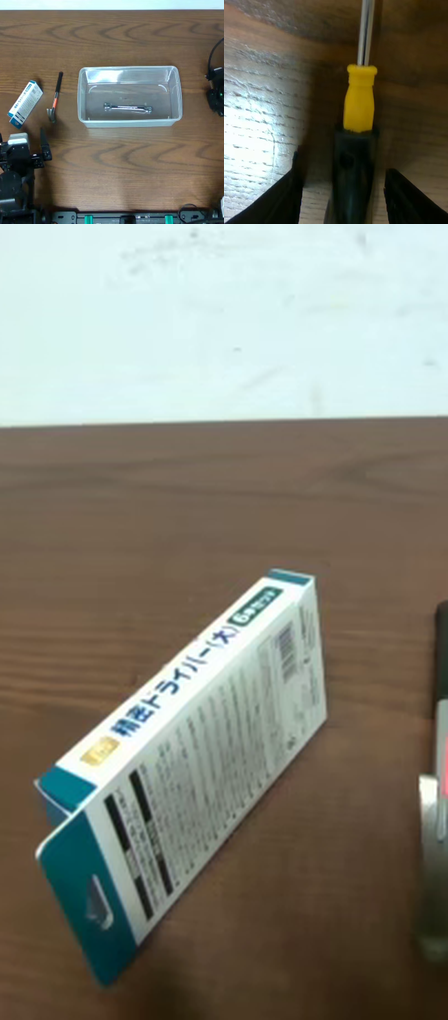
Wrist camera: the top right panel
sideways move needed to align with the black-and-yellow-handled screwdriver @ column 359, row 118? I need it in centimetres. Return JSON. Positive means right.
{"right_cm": 0.7}
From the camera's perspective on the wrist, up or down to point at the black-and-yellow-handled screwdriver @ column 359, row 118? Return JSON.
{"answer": "up"}
